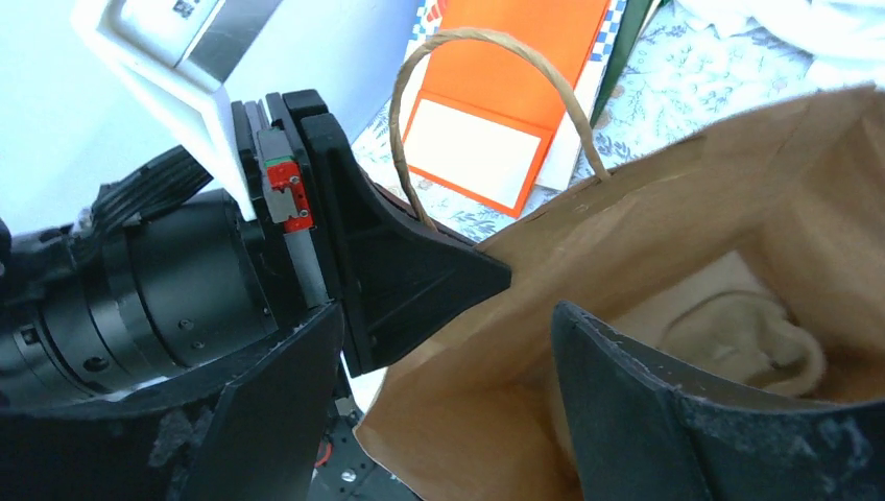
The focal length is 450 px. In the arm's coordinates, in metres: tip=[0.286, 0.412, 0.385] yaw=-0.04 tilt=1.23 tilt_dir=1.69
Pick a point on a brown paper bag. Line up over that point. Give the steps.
Brown paper bag: pixel (594, 237)
Spot straight below the gripper: (588, 375)
Offset right in the image ≈ 0.043 m
Offset up in the image ≈ 0.050 m
Image right, in the arm's axes = (cos(yaw), sin(yaw)) = (cos(-0.04), sin(-0.04)) = (0.999, -0.040)
Image up, in the arm's axes = (-sin(yaw), cos(yaw)) = (0.040, 0.999)
Move = offset right × image right + offset up × image up = 0.043 × (0.999, -0.040) + 0.050 × (0.040, 0.999) = (0.045, 0.048) m
New position = tip + move = (0.286, 0.412) + (0.045, 0.048) = (0.331, 0.460) m
Length of the move = √(0.045² + 0.048²) = 0.066 m
Lined up to begin with (within 0.02 m)? 0.066 ≥ 0.02, so no
